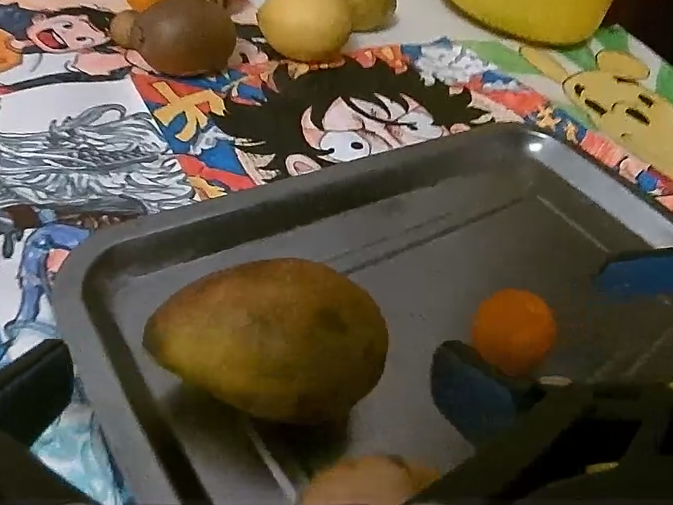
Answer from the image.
To push the kiwi away from the lemon, which side of the kiwi does my hand go on, left or right, from the camera's view?
right

If the lemon is dragged toward the kiwi, which side of the lemon leads, right or left?
left

If the camera were focused on the kiwi, would switching to the brown mango mean focusing nearer?
yes

If a cord tied at the lens exactly reached the brown mango, would it be too short for the kiwi?
yes

